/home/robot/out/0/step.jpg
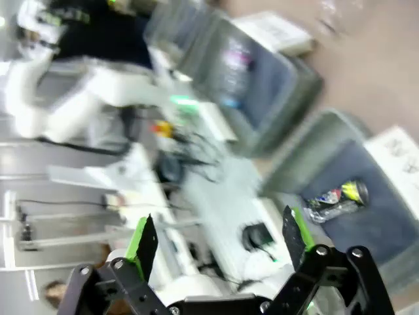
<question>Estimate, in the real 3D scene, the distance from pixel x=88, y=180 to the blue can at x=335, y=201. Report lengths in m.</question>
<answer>0.971</answer>
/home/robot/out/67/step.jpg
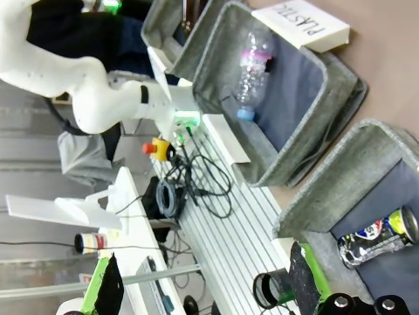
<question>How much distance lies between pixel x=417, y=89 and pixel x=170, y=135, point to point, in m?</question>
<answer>0.803</answer>
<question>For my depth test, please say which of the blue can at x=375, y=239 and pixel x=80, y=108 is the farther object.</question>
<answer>pixel x=80, y=108</answer>
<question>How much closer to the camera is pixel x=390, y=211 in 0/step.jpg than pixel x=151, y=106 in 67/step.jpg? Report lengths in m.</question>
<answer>0.646</answer>
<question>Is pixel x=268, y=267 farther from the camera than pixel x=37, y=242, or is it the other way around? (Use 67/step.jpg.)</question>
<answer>pixel x=37, y=242</answer>
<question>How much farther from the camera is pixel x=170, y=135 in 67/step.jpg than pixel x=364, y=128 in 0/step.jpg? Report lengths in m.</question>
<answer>0.717</answer>
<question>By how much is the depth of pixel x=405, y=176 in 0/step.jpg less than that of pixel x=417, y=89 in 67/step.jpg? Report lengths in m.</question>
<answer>0.126</answer>
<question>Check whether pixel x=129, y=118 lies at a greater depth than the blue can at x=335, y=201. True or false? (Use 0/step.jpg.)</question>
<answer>true</answer>
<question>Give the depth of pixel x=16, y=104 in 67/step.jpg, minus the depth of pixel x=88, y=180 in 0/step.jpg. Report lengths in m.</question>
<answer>2.966</answer>
